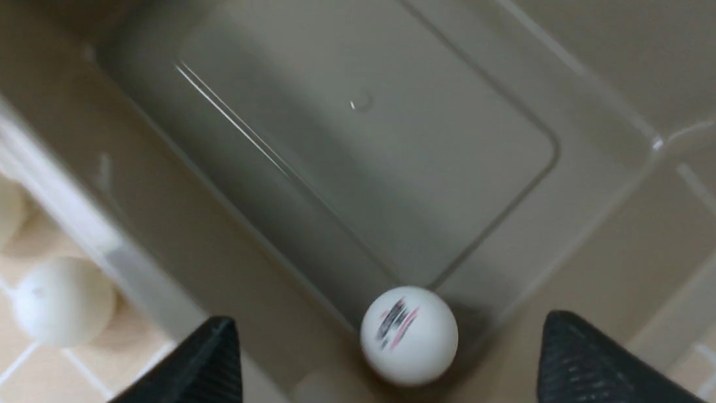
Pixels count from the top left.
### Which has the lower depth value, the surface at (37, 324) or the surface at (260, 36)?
The surface at (37, 324)

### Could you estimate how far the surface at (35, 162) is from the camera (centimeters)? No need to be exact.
About 20 cm

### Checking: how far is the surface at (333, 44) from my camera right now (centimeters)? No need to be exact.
About 29 cm

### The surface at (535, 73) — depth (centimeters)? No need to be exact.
About 28 cm

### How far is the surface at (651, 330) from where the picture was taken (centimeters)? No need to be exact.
About 18 cm

